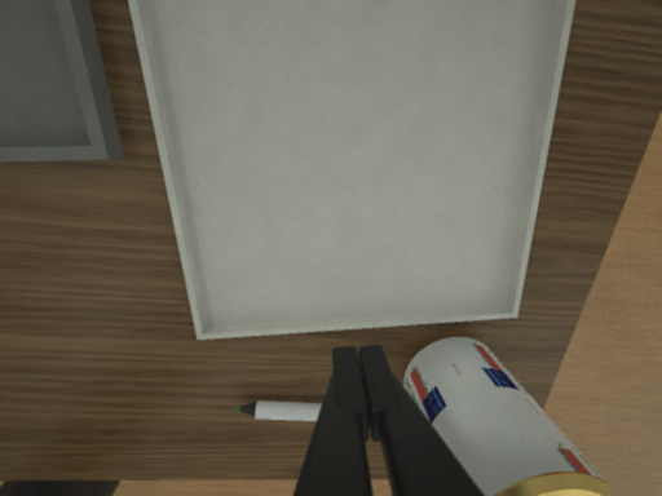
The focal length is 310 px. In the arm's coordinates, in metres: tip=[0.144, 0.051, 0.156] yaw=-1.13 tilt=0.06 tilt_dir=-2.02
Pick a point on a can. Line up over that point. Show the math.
Can: pixel (495, 424)
Where the gripper would land: (335, 261)
Gap right in the image ≈ 0.076 m
Gap up in the image ≈ -0.067 m
Image right, in the arm's axes = (cos(yaw), sin(yaw)) = (cos(-1.13), sin(-1.13)) = (0.427, -0.904)
Image up, in the arm's axes = (-sin(yaw), cos(yaw)) = (0.904, 0.427)
Move = gap right × image right + gap up × image up = 0.076 × (0.427, -0.904) + (-0.067) × (0.904, 0.427) = (-0.028, -0.097) m
Target = tip + move = (0.144, 0.051) + (-0.028, -0.097) = (0.116, -0.046) m
Length of the move = √((-0.028)² + (-0.097)²) = 0.101 m
Lined up to begin with (within 0.02 m)? 0.101 ≥ 0.02, so no
